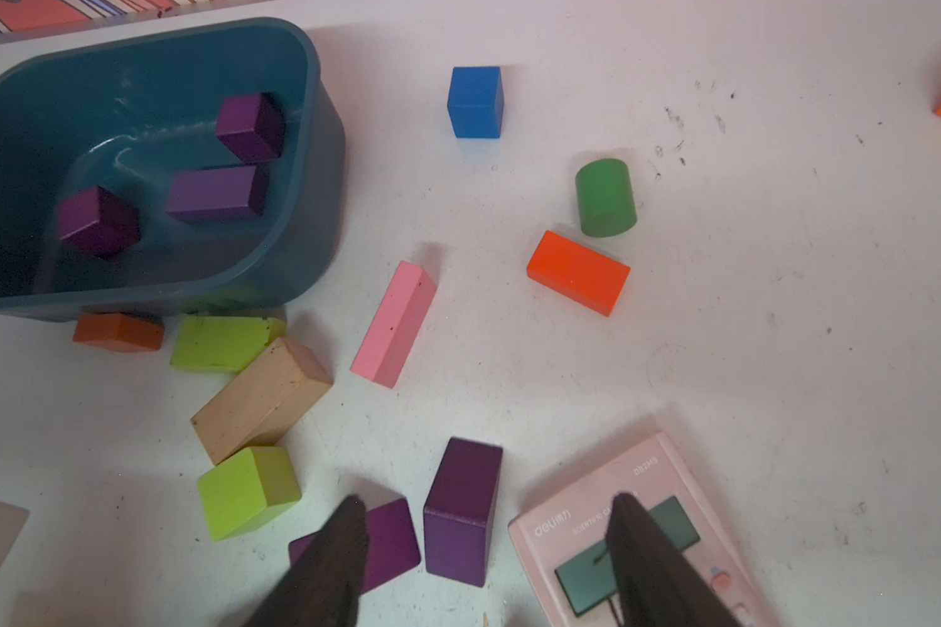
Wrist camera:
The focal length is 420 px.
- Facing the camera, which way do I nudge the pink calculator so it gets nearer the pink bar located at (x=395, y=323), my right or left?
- Right
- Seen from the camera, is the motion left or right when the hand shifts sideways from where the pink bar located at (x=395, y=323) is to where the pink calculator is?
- Right
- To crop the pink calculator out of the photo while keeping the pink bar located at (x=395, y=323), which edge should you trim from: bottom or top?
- Bottom
